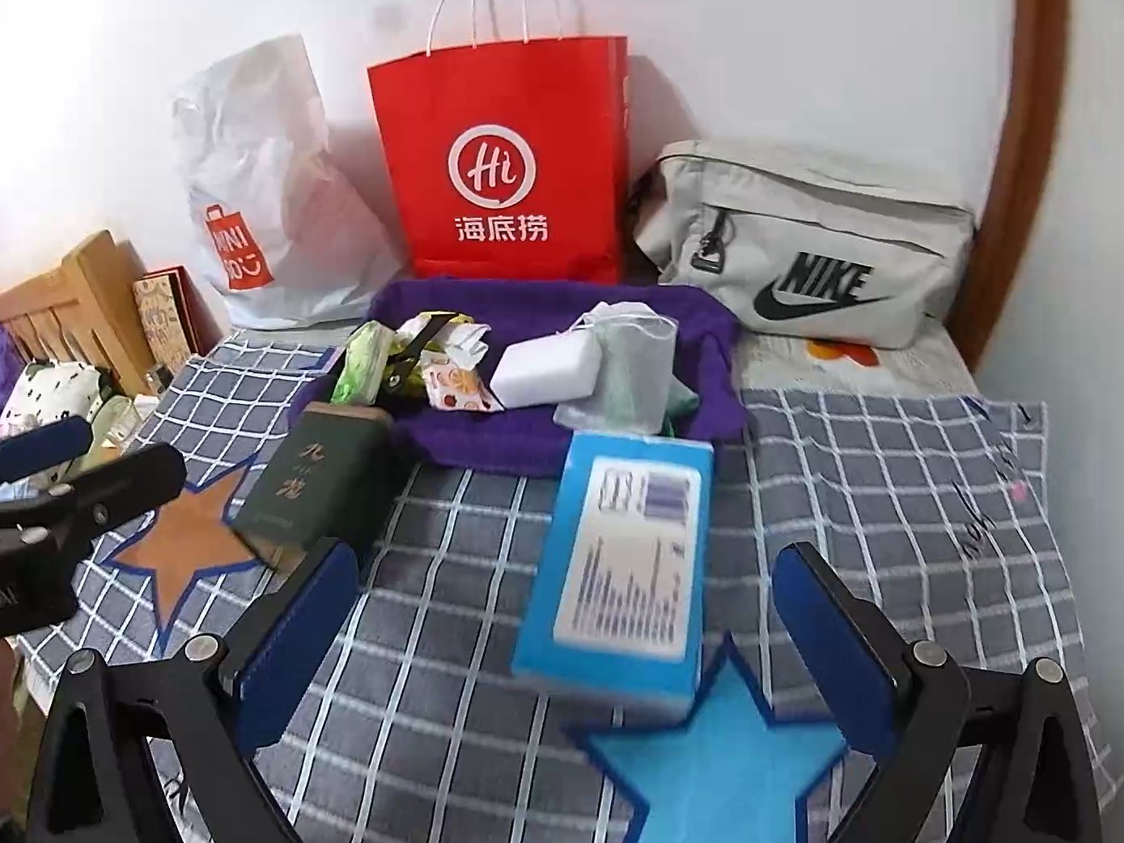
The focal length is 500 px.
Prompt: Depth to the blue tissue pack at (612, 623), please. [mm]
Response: approx. 225mm

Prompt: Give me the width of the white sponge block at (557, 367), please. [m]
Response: approx. 0.054m

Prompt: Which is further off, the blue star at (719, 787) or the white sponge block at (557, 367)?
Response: the white sponge block

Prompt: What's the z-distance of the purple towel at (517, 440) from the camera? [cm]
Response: approx. 34.3cm

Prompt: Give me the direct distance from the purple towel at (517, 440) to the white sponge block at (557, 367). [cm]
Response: approx. 6.9cm

